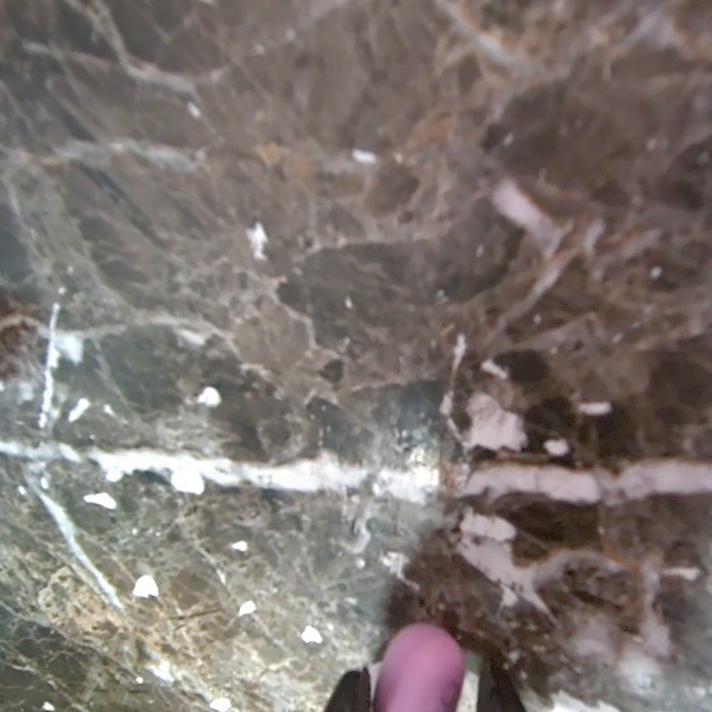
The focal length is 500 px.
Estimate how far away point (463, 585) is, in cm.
9.4
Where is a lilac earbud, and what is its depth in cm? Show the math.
Location: (418, 709)
Endpoints: (376, 681), (457, 702)
Apparent size = √((457 − 376)² + (702 − 681)²) = 84 px
Physical size ≈ 1.5 cm
Distance = focal length × physical size ÷ apparent size = 500 × 1.5 ÷ 84 = 8.9 cm
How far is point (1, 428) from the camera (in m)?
0.12
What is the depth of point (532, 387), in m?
0.08
